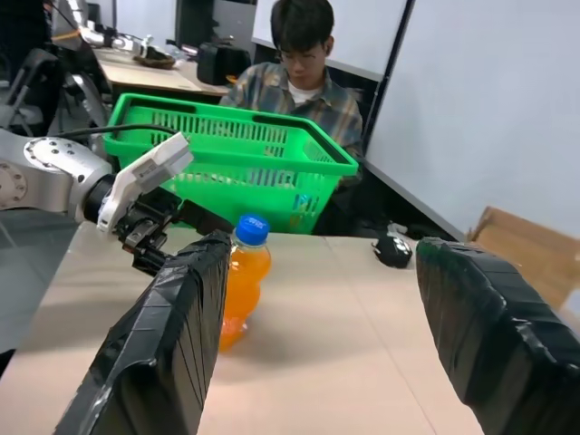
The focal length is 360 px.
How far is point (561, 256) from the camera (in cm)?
47.7
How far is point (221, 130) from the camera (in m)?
0.783
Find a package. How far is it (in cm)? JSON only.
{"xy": [474, 294], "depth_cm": 7.0}
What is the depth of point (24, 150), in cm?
31.2
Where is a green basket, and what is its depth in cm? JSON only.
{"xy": [250, 169], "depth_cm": 58.5}
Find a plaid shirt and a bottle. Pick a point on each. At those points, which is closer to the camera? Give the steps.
Plaid shirt: pixel (260, 90), depth ≈ 122.4 cm
Bottle: pixel (250, 262), depth ≈ 35.2 cm
Depths: 35.2 < 122.4
Closer to the camera: bottle
